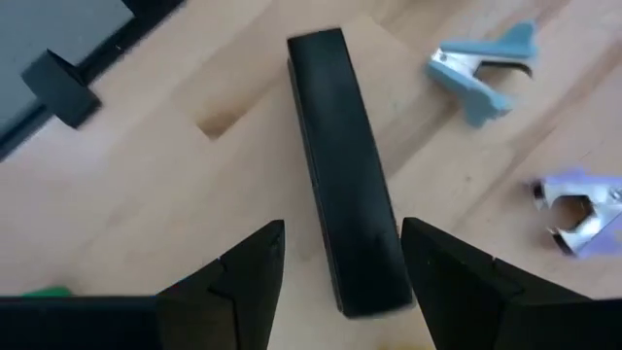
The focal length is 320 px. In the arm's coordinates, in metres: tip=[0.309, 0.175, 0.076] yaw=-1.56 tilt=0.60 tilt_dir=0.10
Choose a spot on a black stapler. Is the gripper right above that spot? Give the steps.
Black stapler: pixel (346, 170)
Spot straight below the gripper: (340, 233)
Gap right in the picture ~ 0.002 m
Gap up in the picture ~ 0.027 m
Picture right, in the arm's axes = (cos(yaw), sin(yaw)) = (cos(-1.56), sin(-1.56)) = (0.011, -1.000)
Picture up, in the arm's axes = (-sin(yaw), cos(yaw)) = (1.000, 0.011)
Move = gap right * picture right + gap up * picture up = 0.002 * (0.011, -1.000) + 0.027 * (1.000, 0.011) = (0.027, -0.002) m
Target = tip + move = (0.309, 0.175) + (0.027, -0.002) = (0.336, 0.173) m
Distance to move = sqrt(0.027**2 + (-0.002)**2) = 0.027 m
Lined up (within 0.02 m)? 0.027 >= 0.02, so no
